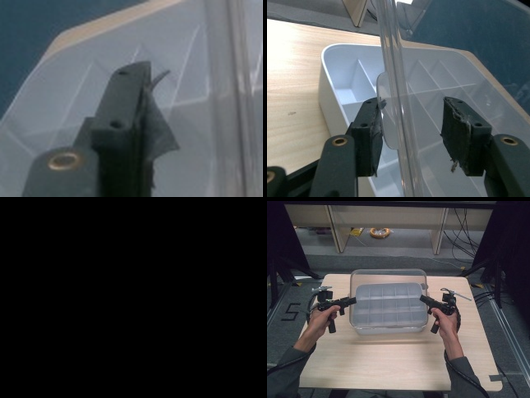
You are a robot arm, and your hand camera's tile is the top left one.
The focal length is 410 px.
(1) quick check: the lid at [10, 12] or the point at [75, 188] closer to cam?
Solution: The point at [75, 188]
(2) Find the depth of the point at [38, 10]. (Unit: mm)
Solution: 228 millimetres
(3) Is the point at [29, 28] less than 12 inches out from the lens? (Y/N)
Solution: Y
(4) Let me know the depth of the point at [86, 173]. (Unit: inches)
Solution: 2.8 inches
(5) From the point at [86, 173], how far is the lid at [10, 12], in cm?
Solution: 18.9 centimetres
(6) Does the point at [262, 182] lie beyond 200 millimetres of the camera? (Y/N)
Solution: N
